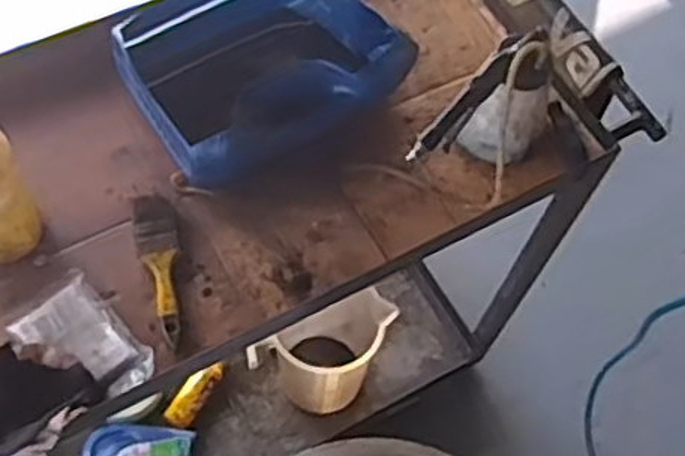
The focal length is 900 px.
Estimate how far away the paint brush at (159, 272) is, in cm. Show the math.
Edges: (153, 194), (173, 352)
Physical size across the line of sight ≈ 17.3 cm
Apparent size = √((173 - 153)² + (352 - 194)²) = 159 px
Depth = focal length · physical size / apparent size = 900 · 17.3 / 159 = 97.9 cm
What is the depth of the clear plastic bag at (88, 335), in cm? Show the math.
Edges: (40, 302), (124, 393)
Physical size across the line of sight ≈ 12.8 cm
Apparent size = √((124 - 40)² + (393 - 302)²) = 124 px
Depth = focal length · physical size / apparent size = 900 · 12.8 / 124 = 92.9 cm
